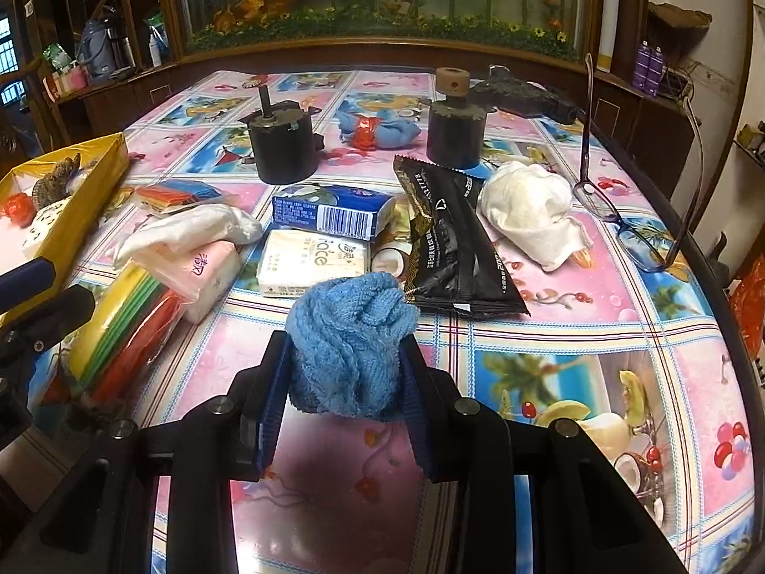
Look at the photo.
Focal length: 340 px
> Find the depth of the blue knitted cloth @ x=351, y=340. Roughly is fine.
Somewhere near 10 cm.
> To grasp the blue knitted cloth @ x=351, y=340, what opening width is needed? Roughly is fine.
Approximately 4 cm.
